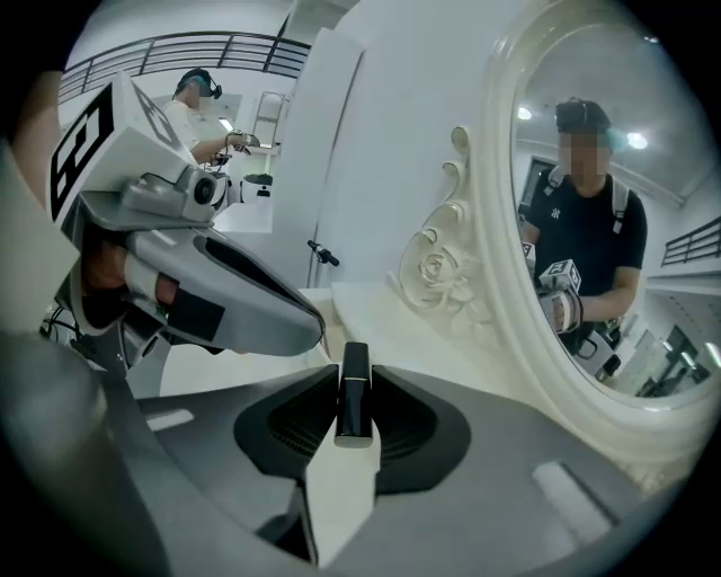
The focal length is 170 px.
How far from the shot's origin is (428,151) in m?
0.298

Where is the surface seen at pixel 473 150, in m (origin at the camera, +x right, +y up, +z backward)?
(0.159, 0.184, -0.172)

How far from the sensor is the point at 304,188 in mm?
791

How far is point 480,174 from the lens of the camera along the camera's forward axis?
0.563 feet

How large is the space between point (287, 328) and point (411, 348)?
0.196 meters

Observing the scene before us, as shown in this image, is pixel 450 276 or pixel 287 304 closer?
pixel 287 304

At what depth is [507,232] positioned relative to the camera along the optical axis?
156 millimetres

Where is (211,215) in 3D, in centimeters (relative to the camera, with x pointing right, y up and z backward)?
(-10.5, 4.9, -9.5)

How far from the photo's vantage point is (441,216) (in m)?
0.246

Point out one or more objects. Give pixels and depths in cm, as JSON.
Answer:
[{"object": "lipstick", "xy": [355, 389], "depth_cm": 9.6}]

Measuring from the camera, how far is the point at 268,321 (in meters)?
0.069

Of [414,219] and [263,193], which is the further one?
[263,193]

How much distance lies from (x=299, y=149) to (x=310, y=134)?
0.304 ft

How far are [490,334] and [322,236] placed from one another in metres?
0.796

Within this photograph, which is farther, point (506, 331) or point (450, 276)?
point (450, 276)

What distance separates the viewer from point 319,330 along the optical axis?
91 mm

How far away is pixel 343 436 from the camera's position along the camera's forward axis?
0.072 m

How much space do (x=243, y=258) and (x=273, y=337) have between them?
6.3 cm
